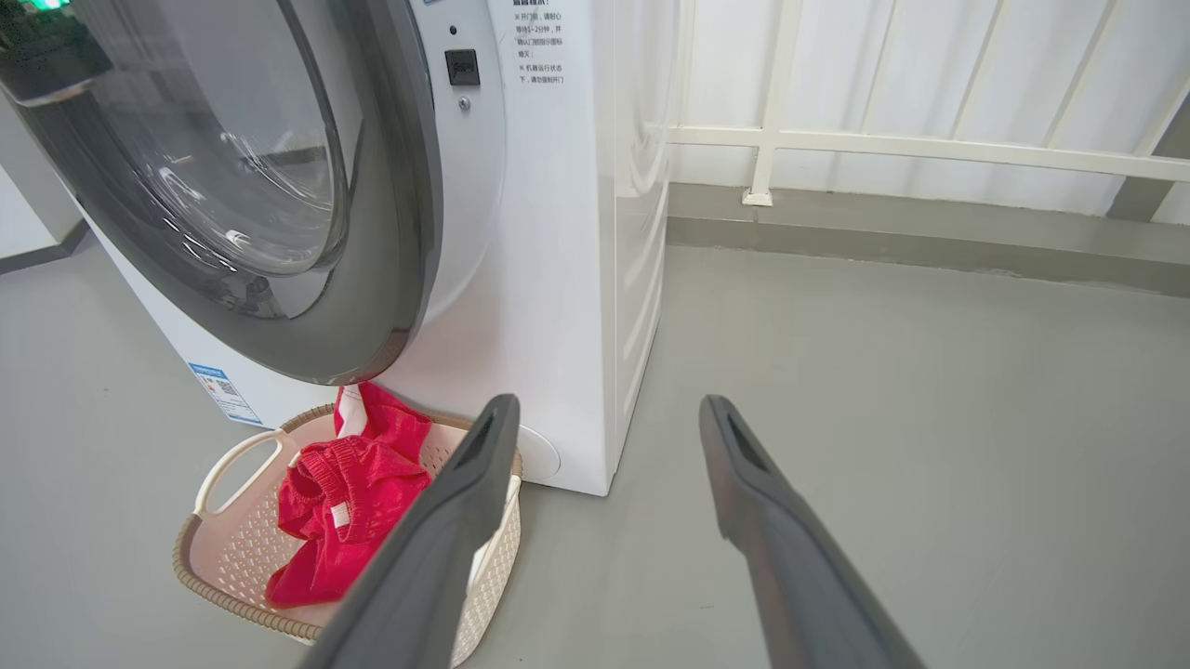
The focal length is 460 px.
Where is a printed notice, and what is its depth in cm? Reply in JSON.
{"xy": [539, 43], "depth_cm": 30.0}
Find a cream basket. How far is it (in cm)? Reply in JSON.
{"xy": [233, 546], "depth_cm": 49.0}
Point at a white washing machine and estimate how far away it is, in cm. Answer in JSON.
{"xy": [481, 182], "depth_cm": 39.1}
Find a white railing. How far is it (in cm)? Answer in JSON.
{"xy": [766, 137], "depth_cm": 118.3}
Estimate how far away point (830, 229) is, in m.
1.15
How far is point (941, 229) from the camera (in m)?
1.12
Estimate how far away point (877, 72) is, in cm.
108.3
